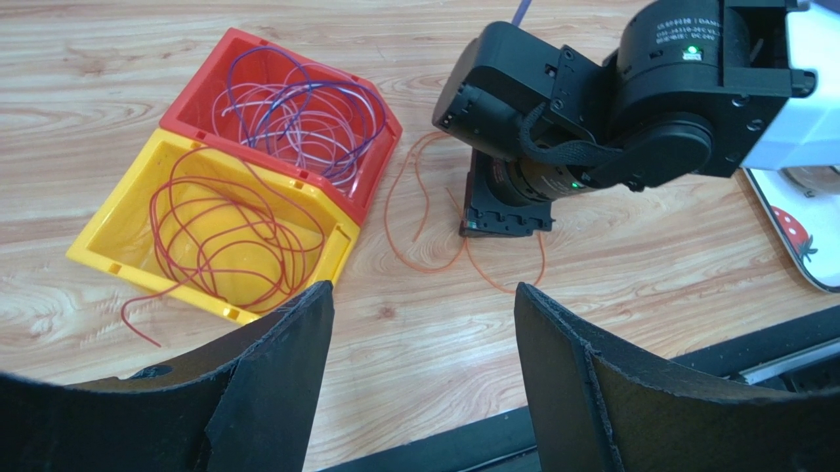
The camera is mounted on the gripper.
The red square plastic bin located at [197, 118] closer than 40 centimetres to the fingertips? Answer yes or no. yes
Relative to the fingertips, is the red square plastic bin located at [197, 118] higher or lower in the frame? higher
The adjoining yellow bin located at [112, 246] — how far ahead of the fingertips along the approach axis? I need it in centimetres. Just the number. 11.7
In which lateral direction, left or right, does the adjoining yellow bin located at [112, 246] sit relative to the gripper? left
